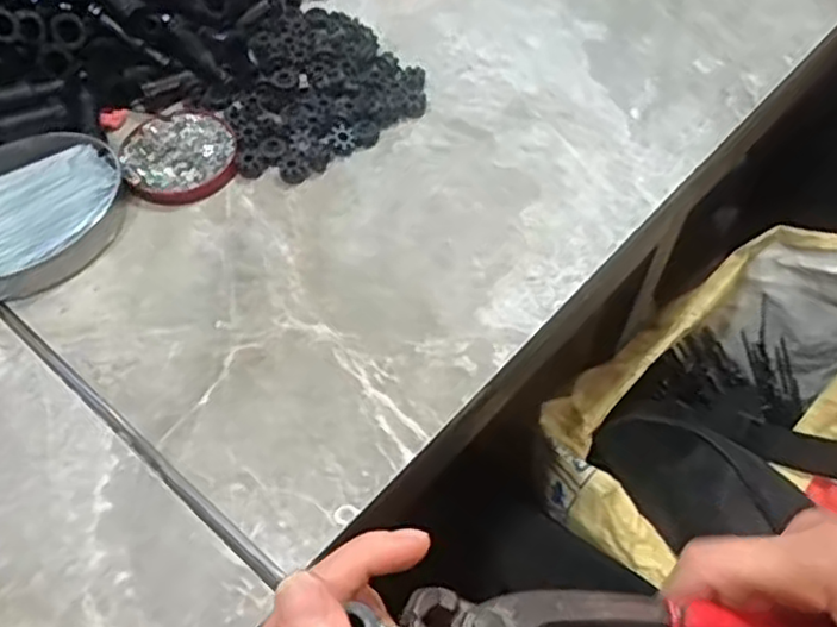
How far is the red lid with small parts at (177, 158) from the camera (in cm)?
55.5
